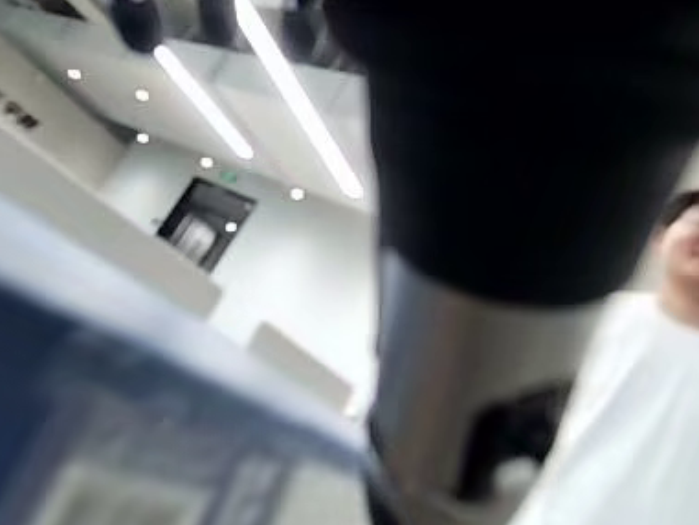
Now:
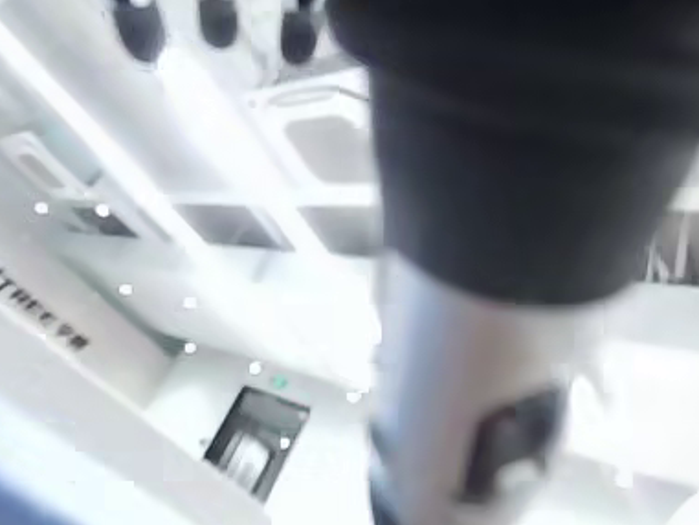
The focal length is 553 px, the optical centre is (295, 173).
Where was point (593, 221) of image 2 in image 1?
on the gripper
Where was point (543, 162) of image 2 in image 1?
on the gripper
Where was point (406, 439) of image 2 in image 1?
on the gripper
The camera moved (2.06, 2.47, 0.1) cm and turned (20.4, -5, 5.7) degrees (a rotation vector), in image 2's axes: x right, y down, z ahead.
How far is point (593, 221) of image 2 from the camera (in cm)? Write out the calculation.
Same point in image 1: it moves with the camera, so can't triangulate
Depth ≈ 4.9 cm
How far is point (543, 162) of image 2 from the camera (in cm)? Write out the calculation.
Same point in image 1: it moves with the camera, so can't triangulate
Depth ≈ 4.6 cm
